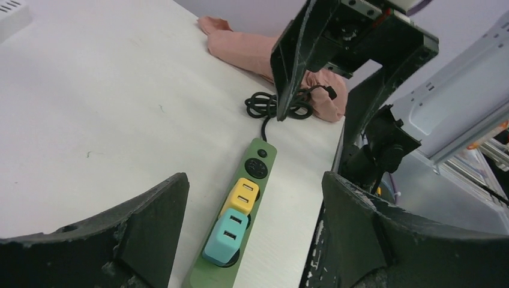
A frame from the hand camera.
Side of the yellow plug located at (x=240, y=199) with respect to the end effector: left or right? Should be left.
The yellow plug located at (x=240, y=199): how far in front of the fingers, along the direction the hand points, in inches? Something like 2.0 inches.
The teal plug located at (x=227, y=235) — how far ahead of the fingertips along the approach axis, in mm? 10 millimetres along the approach axis.
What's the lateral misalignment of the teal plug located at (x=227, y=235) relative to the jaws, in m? 0.028 metres to the left.
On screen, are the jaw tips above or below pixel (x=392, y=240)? The jaw tips appear above pixel (x=392, y=240) in the image.
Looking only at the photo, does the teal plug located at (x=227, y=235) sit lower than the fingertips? Yes.
